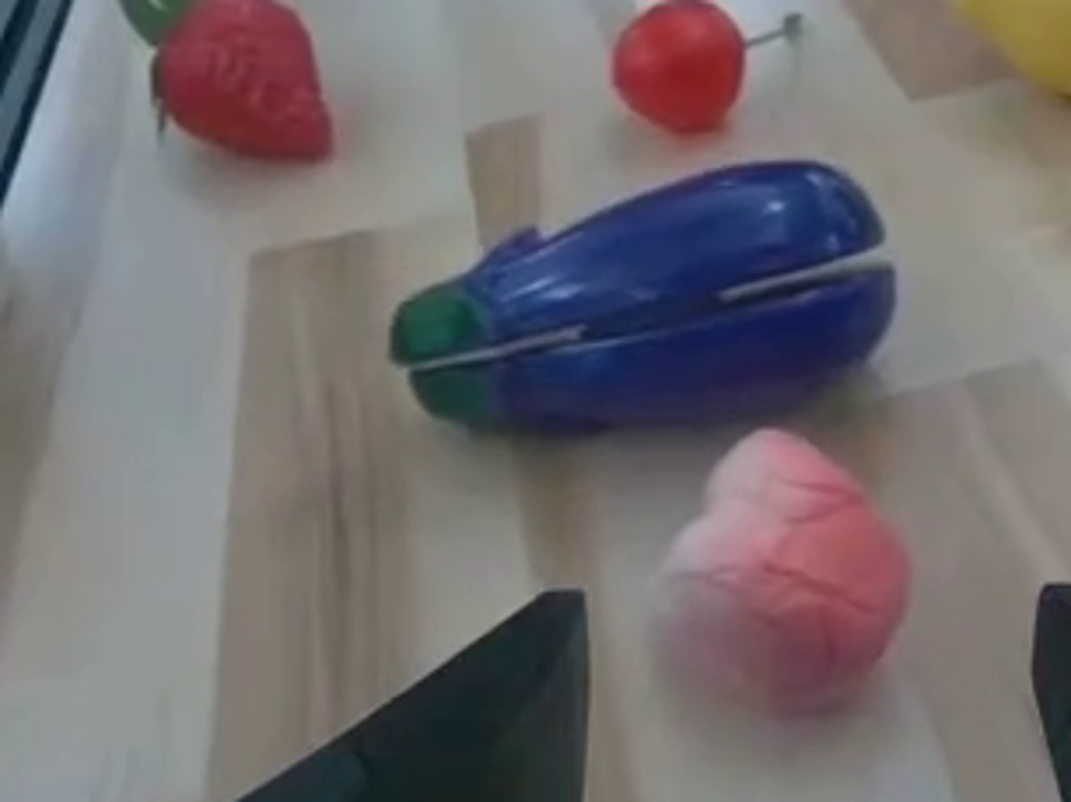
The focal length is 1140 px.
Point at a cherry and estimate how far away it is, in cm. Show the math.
Location: (677, 57)
Opposite edges: (647, 7), (744, 86)
Span in pixels = sqrt((744 - 647)**2 + (86 - 7)**2) = 125 px
Physical span ~ 2.3 cm
Depth = focal length * physical span / span in pixels = 1140 * 2.3 / 125 = 21.0 cm
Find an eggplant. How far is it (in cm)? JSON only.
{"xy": [649, 306], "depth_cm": 15.5}
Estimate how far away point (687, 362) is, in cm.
15.6
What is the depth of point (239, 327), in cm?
19.9
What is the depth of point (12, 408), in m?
0.191
